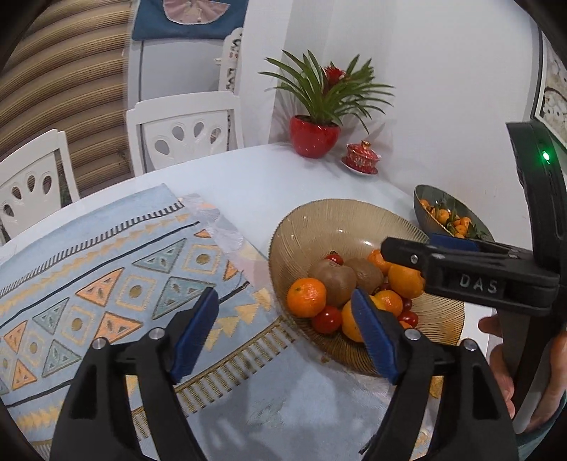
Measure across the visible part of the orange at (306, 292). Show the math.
Actual size ≈ 4.0 cm
Edge pixels: (306, 278), (306, 317)
Size in pixels = 317 − 278 = 39 px
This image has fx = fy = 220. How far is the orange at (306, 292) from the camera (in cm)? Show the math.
Depth = focal length × actual size ÷ size in pixels = 220 × 4.0 ÷ 39 = 22.6 cm
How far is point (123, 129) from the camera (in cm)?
112.2
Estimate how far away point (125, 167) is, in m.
1.300
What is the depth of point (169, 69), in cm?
67.8
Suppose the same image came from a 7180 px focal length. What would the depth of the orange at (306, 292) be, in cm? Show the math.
Depth = focal length × actual size ÷ size in pixels = 7180 × 4.0 ÷ 39 = 736.4 cm
